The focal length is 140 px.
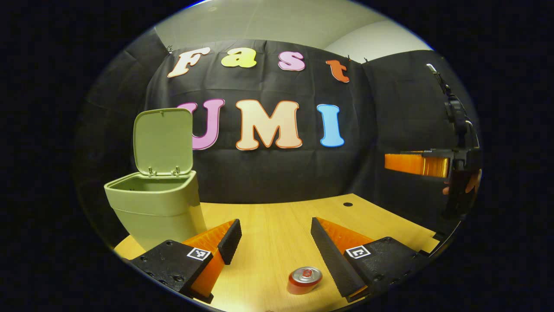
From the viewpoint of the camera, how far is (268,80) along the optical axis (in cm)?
68.1

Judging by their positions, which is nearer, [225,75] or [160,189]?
[160,189]

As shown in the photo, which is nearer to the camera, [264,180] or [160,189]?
[160,189]

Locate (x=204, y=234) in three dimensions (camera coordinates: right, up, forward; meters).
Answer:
(-0.066, -0.077, 0.095)

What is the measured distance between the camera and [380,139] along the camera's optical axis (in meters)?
0.70

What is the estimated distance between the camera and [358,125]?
2.411ft

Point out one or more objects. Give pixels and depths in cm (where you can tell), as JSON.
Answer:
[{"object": "can", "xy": [305, 280]}, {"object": "table", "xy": [277, 217], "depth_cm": 57.6}, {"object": "bin", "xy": [158, 205]}]

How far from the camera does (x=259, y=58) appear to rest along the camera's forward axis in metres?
0.65

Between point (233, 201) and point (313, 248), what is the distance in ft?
1.72

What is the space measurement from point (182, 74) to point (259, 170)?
864mm

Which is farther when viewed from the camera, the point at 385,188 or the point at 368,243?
the point at 385,188

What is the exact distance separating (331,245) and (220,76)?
2.944ft

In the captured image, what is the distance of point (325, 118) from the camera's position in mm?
749

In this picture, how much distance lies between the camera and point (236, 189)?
0.71 metres

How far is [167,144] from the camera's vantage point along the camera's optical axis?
0.29 m

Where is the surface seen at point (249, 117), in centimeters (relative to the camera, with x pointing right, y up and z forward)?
(-14.2, 24.4, 67.9)

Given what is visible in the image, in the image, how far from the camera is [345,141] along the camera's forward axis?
0.75 metres

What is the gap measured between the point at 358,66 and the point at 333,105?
0.58m
